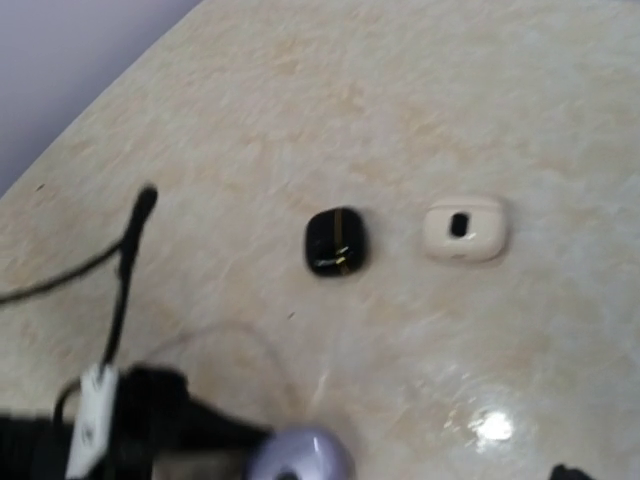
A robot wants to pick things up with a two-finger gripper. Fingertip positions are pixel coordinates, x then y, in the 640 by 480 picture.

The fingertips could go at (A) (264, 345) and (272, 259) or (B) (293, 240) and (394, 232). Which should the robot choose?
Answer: B

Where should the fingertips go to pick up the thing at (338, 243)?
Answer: [[298, 258], [384, 237]]

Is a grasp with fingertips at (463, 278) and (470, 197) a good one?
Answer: Yes

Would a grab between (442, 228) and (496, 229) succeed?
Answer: No

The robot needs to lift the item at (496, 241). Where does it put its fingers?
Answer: [[450, 286], [479, 190]]

